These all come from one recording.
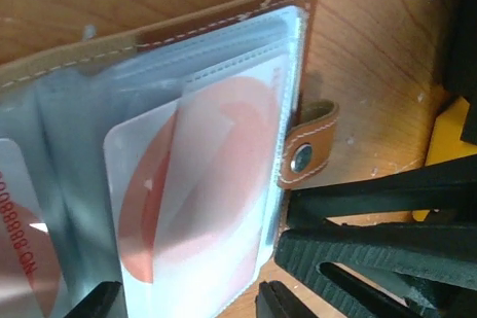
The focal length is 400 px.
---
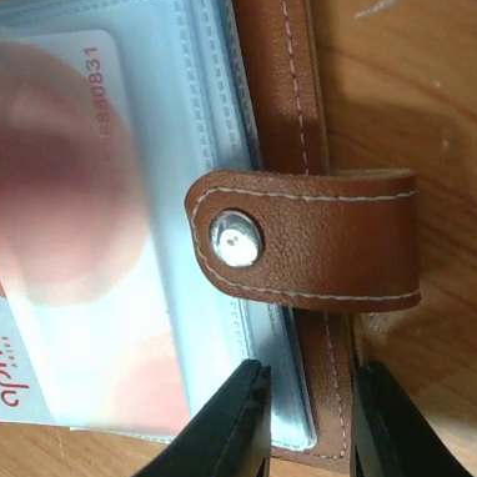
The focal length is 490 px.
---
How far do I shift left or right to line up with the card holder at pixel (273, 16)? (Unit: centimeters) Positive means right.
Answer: -0.7
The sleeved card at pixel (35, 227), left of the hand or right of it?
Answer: left
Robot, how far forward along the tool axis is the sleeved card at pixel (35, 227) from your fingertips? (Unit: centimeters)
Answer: 1.2
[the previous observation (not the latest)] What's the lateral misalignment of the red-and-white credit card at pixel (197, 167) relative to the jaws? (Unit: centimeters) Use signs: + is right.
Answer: 0.2
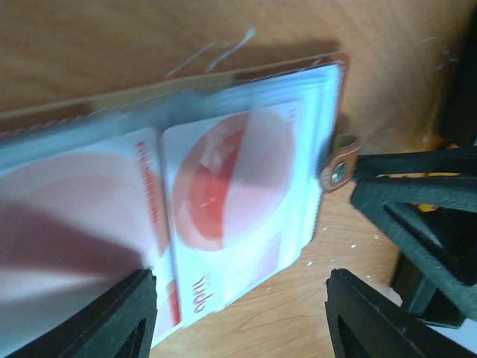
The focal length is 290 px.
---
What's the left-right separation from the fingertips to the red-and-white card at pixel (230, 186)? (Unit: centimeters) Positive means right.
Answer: -0.3
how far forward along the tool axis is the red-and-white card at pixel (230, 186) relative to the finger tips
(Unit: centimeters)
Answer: 2.0
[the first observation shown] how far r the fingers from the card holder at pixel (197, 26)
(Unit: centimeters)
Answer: 6.4
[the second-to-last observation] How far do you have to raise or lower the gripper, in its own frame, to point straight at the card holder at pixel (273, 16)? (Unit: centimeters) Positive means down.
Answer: -6.5
